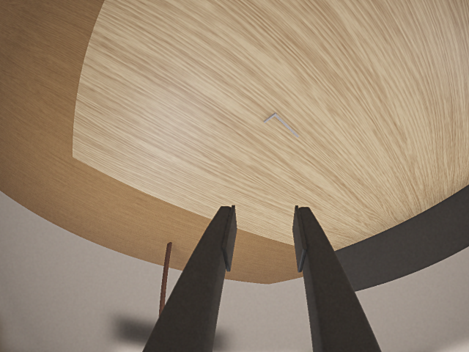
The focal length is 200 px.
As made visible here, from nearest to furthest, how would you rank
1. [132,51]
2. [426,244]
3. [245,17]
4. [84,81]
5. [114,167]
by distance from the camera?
[245,17] < [132,51] < [84,81] < [114,167] < [426,244]

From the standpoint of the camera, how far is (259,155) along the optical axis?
40.0cm

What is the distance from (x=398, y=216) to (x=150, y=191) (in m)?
0.890

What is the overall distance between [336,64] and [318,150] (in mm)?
180

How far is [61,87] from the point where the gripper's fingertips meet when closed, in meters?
1.503

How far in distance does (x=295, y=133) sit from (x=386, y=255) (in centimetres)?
76.7

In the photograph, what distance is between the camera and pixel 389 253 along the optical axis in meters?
0.657

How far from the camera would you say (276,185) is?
476 mm

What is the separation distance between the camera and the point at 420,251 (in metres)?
0.535

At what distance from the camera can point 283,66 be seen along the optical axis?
25.3 centimetres

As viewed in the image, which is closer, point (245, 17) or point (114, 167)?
point (245, 17)

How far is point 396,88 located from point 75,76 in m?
1.430

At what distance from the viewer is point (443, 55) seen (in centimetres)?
16.4

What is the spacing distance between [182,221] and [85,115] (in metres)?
1.950

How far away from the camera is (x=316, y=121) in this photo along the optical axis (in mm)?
323

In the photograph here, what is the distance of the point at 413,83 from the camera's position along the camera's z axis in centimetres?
22.7

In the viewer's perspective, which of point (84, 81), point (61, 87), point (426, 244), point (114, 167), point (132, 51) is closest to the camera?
point (132, 51)

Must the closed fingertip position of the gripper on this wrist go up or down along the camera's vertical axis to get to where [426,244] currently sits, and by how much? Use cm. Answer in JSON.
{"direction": "down", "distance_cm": 26.4}

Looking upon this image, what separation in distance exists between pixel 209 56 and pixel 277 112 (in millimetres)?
141

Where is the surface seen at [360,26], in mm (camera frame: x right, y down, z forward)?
(161, -205, 184)

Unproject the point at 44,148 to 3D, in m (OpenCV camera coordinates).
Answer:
(-1.803, -0.242, 1.323)

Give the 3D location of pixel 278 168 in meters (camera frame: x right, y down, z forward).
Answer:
(0.094, -0.016, 0.426)

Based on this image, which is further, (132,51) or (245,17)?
(132,51)

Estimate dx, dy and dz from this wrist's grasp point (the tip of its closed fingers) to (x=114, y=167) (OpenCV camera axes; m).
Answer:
(-0.318, -0.040, 0.356)

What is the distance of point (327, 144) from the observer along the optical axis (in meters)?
0.363
